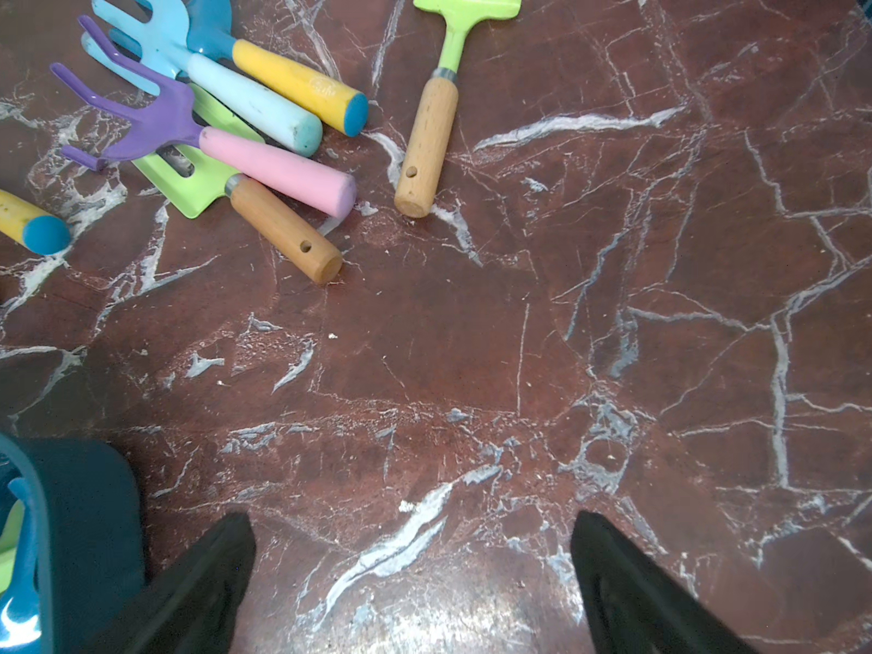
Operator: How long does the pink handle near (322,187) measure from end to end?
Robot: It measures roughly 10.8 cm.
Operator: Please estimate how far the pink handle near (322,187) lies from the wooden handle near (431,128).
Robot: 7.3 cm or so.
